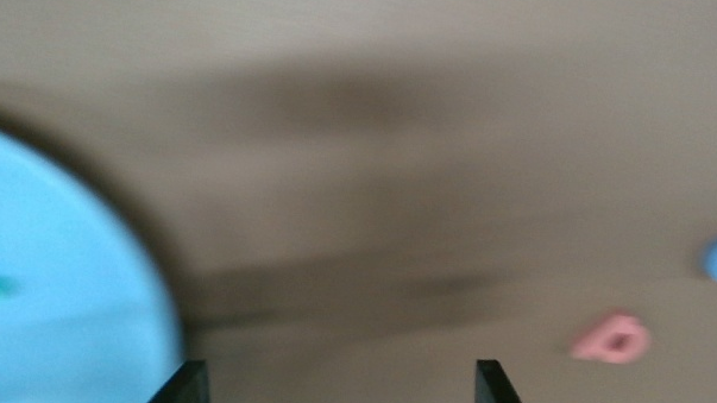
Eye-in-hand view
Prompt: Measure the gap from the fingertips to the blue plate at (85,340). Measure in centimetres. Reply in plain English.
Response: From the end effector fingertips to the blue plate at (85,340) it is 12.5cm.

